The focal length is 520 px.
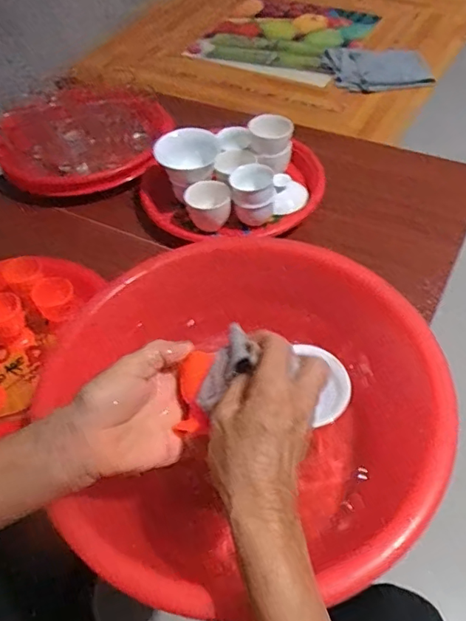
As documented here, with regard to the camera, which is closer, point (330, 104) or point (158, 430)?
point (158, 430)

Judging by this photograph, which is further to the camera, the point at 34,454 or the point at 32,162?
the point at 32,162

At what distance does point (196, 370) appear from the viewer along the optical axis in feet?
1.267

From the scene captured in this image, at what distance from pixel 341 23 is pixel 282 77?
0.217 m

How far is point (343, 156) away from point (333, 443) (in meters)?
0.454

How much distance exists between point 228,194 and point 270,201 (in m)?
0.054

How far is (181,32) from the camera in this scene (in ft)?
4.172

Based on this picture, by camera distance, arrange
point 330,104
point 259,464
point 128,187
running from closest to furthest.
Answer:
1. point 259,464
2. point 128,187
3. point 330,104

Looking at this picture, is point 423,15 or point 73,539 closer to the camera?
point 73,539

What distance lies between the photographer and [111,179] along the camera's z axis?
717 millimetres

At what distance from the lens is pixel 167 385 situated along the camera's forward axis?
1.301ft

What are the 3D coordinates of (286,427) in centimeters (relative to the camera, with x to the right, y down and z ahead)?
(3.2, 7.1, 31.4)

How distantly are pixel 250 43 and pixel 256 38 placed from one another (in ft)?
0.075

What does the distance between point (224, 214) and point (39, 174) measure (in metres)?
0.293

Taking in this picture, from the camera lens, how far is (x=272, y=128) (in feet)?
2.293

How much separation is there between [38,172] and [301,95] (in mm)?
502

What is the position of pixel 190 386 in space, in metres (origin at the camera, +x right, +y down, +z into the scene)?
(-0.032, 0.057, 0.387)

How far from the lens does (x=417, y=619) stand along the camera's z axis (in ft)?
1.785

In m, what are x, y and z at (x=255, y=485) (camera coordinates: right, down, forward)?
(0.013, 0.099, 0.294)

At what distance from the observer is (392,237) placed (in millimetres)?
668

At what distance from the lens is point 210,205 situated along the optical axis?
25.44 inches

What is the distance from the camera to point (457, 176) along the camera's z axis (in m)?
0.712

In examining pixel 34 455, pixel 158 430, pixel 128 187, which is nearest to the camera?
pixel 34 455
